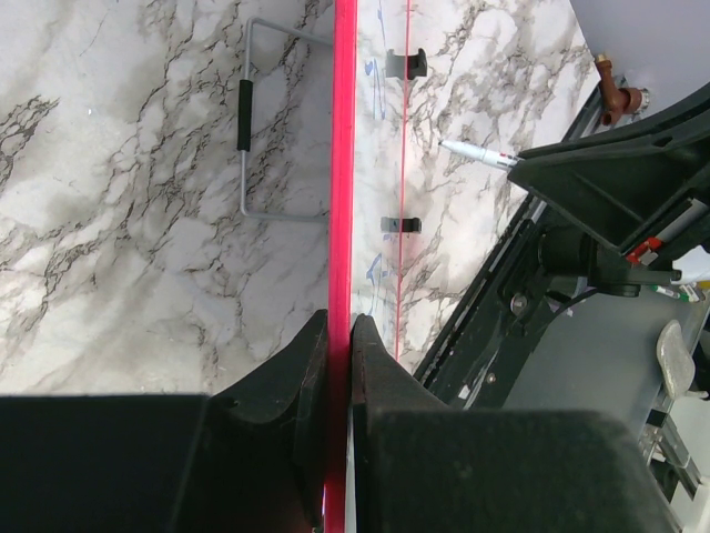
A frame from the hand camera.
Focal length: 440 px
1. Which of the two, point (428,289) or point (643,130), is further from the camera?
Point (428,289)
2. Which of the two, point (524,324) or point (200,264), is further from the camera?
Point (524,324)
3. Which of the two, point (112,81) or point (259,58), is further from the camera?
Point (259,58)
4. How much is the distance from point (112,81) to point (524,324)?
50.0 cm
